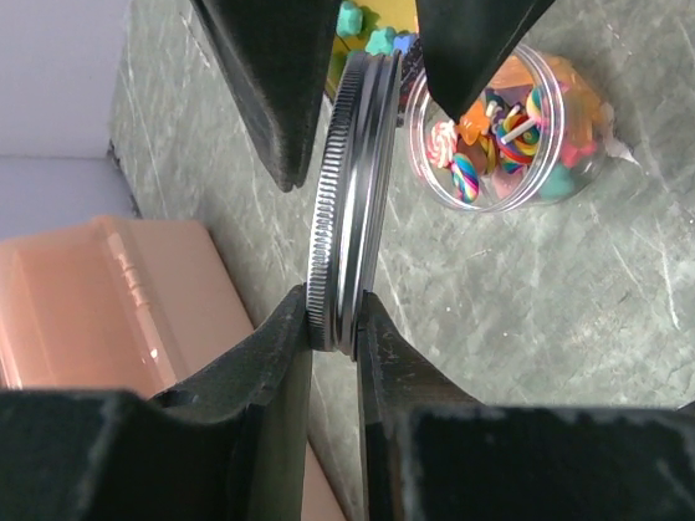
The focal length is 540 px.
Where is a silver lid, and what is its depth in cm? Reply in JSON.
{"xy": [361, 134], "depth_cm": 11.3}
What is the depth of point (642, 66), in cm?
25.0
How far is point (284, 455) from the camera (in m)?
0.081
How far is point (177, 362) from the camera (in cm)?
45.7
